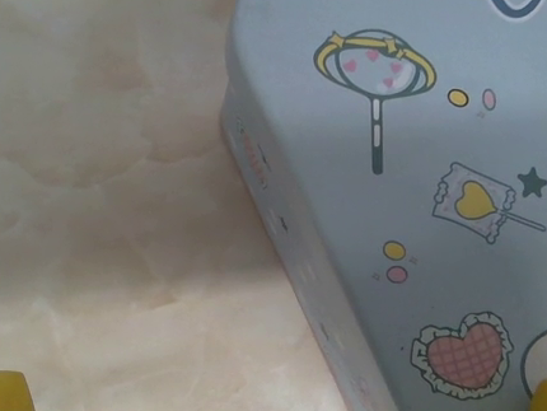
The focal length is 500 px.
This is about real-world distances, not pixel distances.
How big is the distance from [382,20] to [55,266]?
115 mm

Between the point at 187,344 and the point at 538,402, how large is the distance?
98 mm

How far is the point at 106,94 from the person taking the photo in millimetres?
154

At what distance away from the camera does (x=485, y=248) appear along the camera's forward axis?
3.56 inches

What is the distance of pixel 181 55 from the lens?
159mm

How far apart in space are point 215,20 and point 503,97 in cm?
10.0

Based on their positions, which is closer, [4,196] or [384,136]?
[384,136]

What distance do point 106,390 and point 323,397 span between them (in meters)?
0.067

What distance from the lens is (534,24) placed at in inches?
3.70

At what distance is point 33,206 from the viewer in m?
0.149

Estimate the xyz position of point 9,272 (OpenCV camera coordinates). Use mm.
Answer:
(-78, 20, 146)

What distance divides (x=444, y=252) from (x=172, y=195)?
91 millimetres

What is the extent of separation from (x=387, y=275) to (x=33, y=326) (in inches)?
4.35

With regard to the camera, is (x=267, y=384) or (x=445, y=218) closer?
(x=445, y=218)

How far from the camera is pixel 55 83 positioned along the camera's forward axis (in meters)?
0.152

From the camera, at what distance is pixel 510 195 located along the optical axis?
0.092m

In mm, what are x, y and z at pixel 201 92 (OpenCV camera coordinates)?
(-23, -36, 159)

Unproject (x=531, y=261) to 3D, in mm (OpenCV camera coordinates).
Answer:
(48, 10, 91)

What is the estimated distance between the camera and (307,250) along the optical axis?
0.105 m

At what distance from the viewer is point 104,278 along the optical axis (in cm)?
15.1
